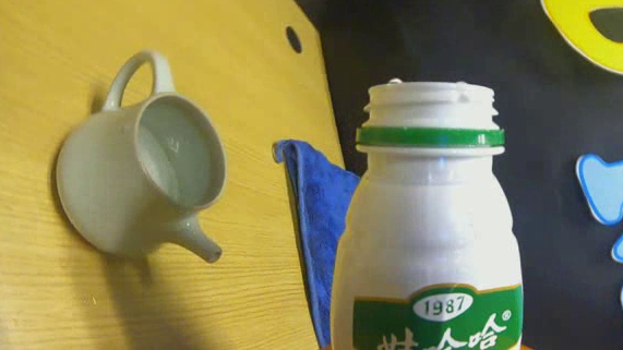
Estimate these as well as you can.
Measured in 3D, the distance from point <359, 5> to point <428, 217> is 26 in.
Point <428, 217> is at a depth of 3 in.
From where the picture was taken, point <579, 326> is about 13 in away.
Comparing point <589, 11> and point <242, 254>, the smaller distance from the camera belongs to point <242, 254>.
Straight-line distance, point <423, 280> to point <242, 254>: 9 in.
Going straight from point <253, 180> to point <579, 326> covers 18 in.
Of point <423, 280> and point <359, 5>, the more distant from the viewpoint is point <359, 5>.
